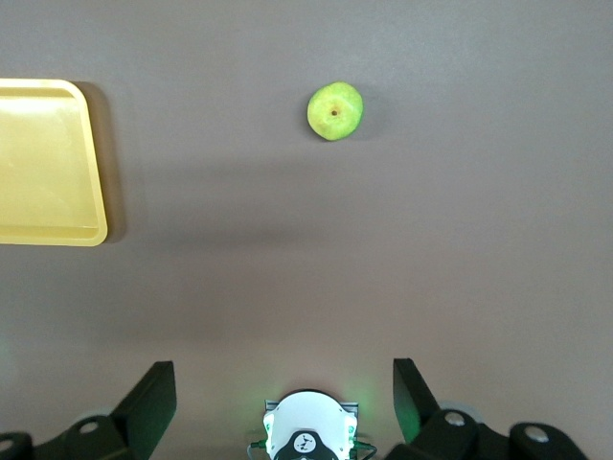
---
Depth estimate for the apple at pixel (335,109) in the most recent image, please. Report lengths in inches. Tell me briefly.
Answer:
19.7 in or so.
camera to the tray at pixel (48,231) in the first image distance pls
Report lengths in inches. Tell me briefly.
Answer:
Estimated at 25.3 in.
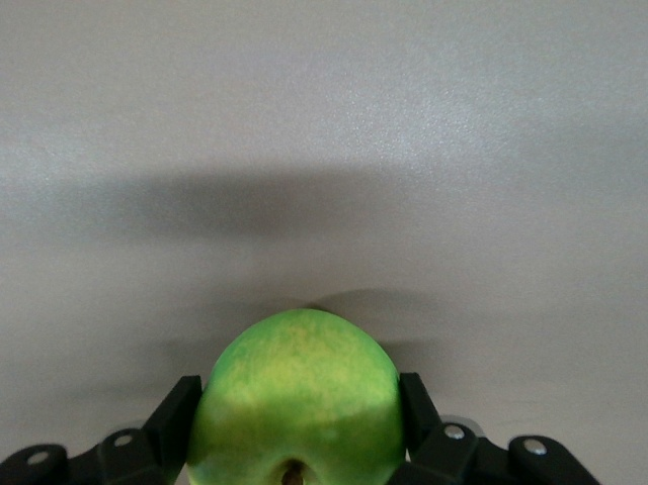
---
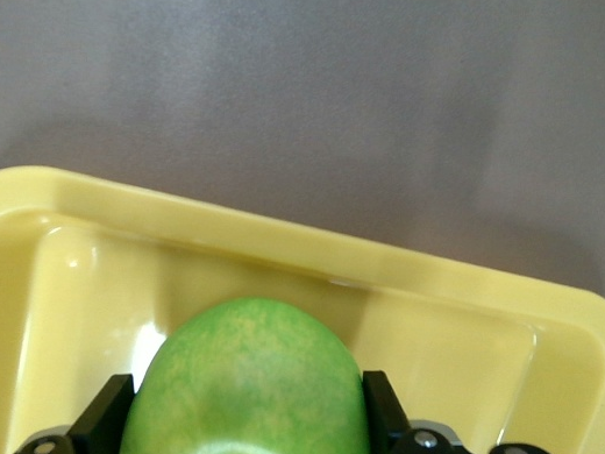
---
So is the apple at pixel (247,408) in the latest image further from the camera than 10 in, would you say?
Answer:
no
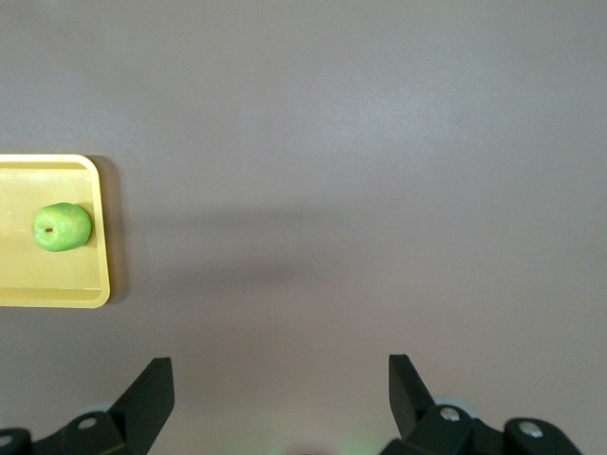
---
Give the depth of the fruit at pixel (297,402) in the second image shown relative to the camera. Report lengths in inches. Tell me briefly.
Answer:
Looks like 4.8 in.
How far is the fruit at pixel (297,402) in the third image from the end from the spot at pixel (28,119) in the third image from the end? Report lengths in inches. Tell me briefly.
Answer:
Looks like 6.2 in.
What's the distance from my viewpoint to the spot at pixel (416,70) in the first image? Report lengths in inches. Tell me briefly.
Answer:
About 21.0 in.
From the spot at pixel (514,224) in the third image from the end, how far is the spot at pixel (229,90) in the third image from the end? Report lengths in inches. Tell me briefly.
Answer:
Around 5.1 in.
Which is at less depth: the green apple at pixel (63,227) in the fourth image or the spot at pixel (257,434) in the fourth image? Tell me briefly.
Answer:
The green apple at pixel (63,227) in the fourth image.
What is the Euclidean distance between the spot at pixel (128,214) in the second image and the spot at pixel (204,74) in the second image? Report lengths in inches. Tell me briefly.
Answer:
~2.6 in
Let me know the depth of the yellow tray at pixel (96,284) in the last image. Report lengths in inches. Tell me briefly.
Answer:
About 25.7 in.
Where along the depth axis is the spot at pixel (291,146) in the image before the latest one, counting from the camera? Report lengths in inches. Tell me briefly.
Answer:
Close to 6.8 in.
